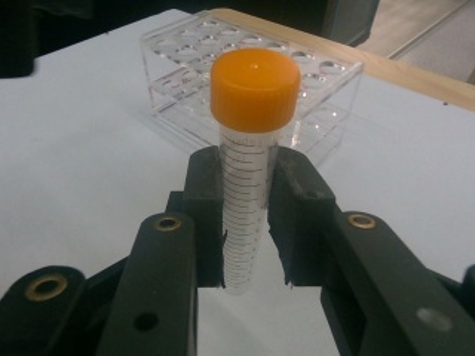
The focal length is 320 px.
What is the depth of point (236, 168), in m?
0.08
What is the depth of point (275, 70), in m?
0.06
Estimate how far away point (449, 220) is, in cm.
21.9
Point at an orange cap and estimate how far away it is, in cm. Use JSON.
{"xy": [254, 71], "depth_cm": 6.4}
